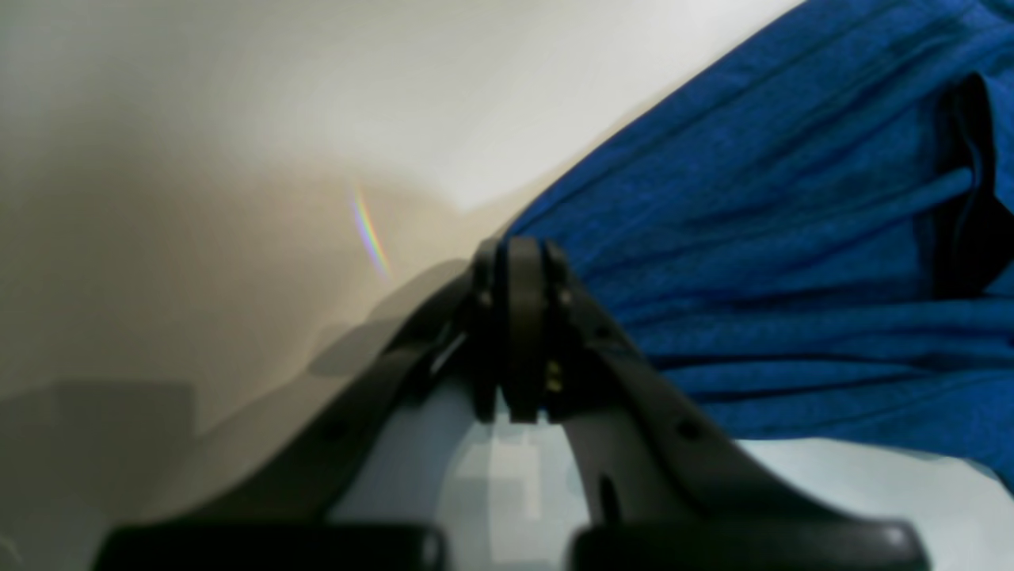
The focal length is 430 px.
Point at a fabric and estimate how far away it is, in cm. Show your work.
Location: (779, 227)
Endpoints: (761, 32), (761, 438)
Size in pixels = 438 − 32 = 406 px
Actual size ≈ 14.8 cm
Distance = focal length × actual size / size in pixels = 430 × 14.8 / 406 = 15.7 cm
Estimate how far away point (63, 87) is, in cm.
11.3
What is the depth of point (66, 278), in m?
0.109
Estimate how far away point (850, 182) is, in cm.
16.2
